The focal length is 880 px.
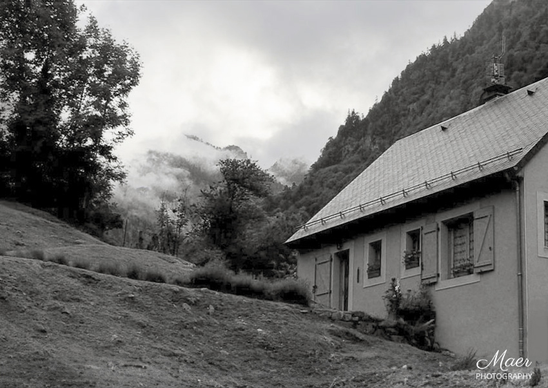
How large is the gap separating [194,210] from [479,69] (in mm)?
42796

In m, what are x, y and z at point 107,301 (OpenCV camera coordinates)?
(-3.54, 2.29, 18.67)

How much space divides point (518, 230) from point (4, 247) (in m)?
15.0

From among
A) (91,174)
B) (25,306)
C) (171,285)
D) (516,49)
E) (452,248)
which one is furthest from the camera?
(516,49)

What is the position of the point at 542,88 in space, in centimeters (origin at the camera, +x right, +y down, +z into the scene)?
(838, -329, 2742)

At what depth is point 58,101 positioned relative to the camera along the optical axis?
45.3 metres

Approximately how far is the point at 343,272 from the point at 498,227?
7596 mm

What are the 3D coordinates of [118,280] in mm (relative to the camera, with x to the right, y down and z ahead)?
(-3570, 1997, 20234)

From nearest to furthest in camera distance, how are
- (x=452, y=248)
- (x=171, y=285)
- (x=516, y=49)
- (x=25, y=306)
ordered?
(x=25, y=306), (x=171, y=285), (x=452, y=248), (x=516, y=49)

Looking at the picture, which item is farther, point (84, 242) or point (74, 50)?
point (74, 50)

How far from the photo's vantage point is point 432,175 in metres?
25.9

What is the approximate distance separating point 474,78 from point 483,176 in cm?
5511

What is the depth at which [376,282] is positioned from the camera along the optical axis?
2673cm

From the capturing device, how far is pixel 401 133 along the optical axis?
74438mm

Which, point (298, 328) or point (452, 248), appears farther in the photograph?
point (452, 248)

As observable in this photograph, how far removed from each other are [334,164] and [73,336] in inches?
2521

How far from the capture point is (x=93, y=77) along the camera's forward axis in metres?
46.5

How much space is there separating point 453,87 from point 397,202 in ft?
183

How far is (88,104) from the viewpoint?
45.4 m

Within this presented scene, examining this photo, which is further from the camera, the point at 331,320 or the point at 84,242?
the point at 84,242

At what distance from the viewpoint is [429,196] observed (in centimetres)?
2445

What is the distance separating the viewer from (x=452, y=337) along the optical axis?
76.3 feet

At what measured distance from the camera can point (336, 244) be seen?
29.1m
